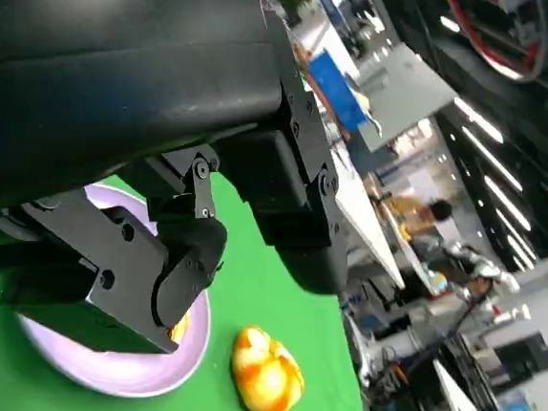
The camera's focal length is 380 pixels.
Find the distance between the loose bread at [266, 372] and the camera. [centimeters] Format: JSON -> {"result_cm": 40.4}
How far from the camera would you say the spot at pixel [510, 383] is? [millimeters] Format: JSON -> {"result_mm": 2695}
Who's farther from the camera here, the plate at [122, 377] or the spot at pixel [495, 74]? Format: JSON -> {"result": "spot at pixel [495, 74]"}
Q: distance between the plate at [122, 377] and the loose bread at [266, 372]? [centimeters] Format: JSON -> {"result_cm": 16.3}
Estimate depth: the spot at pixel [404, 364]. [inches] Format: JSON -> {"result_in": 100.3}
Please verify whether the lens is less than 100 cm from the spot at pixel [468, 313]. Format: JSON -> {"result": false}
